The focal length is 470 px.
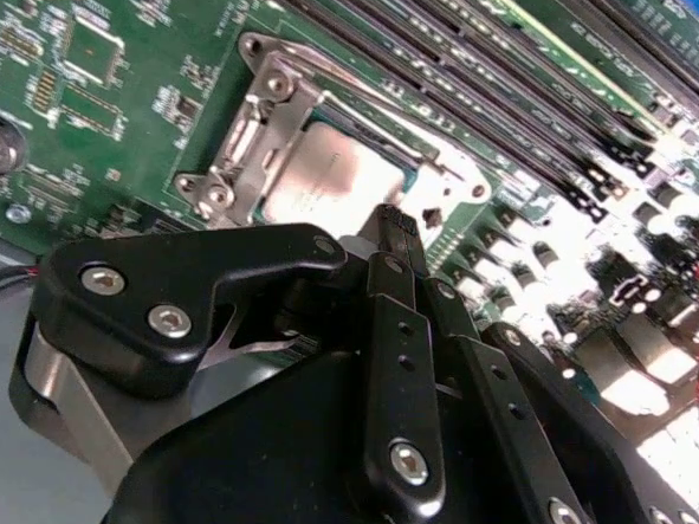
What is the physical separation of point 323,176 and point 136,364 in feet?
0.363

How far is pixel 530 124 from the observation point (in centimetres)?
16.3

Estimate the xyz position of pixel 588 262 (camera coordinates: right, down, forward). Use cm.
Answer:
(9.9, 0.0, 19.4)

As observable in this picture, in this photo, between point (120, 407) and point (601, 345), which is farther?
point (601, 345)

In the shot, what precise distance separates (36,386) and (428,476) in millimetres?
64

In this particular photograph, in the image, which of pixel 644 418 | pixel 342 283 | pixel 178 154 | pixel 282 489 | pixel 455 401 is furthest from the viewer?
pixel 644 418

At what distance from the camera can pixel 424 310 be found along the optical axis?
0.121 metres

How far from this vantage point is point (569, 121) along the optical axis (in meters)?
0.162

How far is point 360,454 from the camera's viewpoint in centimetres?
6.4

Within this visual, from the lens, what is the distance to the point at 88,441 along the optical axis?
69 millimetres

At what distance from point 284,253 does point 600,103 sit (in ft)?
0.409

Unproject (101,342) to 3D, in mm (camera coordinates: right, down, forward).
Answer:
(-36, 12, 68)

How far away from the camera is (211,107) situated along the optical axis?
16.2cm

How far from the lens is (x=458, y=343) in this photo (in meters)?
0.102

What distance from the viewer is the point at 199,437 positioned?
61 mm

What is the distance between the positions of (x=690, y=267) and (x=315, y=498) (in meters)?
0.178

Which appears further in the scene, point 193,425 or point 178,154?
point 178,154

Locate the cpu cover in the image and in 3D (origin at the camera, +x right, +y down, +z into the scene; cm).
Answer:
(261, 127), at (-3.0, -4.6, 16.0)
